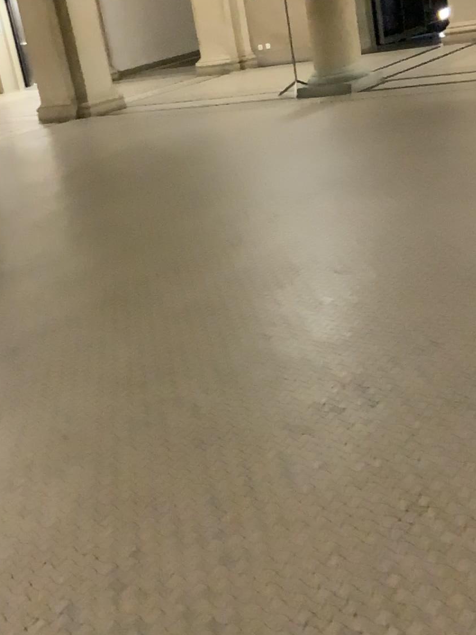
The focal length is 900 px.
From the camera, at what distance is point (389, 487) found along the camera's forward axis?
8.07 ft

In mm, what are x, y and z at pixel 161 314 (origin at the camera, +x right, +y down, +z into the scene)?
(-346, -13, 4045)

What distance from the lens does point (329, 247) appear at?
4568 mm

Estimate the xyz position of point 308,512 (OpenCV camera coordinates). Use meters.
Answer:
(0.18, 0.51, 2.41)

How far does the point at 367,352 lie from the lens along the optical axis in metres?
3.31

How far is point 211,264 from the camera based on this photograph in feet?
15.2

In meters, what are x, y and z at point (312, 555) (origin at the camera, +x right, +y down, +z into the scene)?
(0.18, 0.58, 2.24)

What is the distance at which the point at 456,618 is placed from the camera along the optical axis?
6.43 feet

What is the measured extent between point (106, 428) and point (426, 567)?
4.28 feet

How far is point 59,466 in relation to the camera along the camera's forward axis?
2.87 m

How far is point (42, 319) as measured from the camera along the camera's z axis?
427cm

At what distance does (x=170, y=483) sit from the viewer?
2.66 m

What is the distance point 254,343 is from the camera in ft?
11.6

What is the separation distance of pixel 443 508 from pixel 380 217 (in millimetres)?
2784
